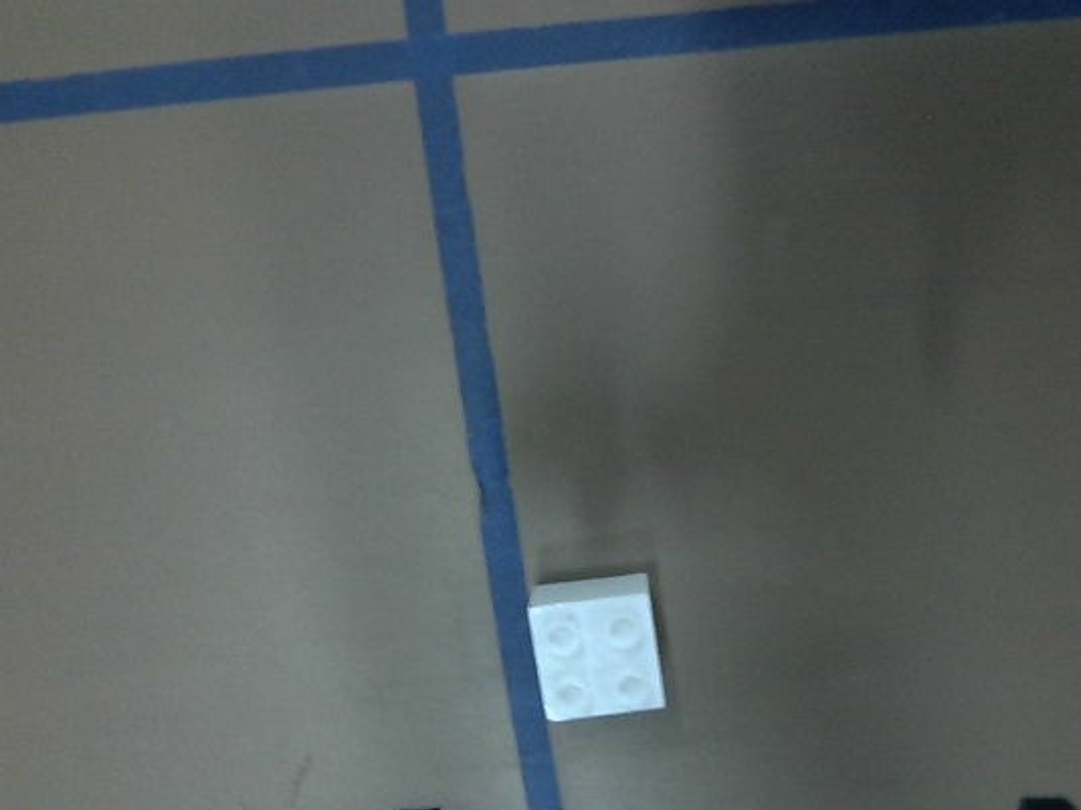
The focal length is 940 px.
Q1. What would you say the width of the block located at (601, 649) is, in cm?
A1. Close to 3.2 cm.

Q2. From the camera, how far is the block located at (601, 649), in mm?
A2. It's about 244 mm away.

